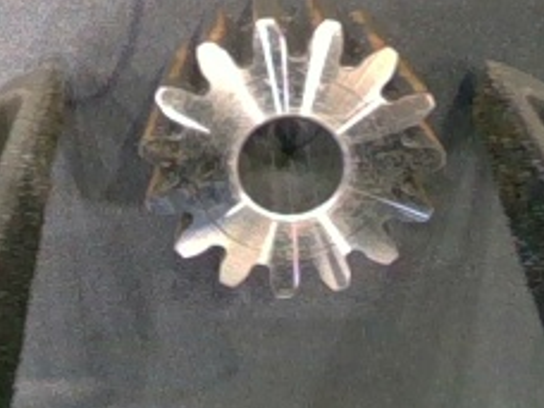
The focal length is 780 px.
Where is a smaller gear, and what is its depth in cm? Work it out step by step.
Pixel: (294, 153)
Edges: (196, 45), (381, 264)
Span in pixels = √((381 - 196)² + (264 - 45)²) = 287 px
Physical span ≈ 4.0 cm
Depth = focal length · physical span / span in pixels = 780 · 4.0 / 287 = 10.9 cm
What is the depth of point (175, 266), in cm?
14.1
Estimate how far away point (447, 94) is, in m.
0.127
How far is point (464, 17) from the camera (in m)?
0.123
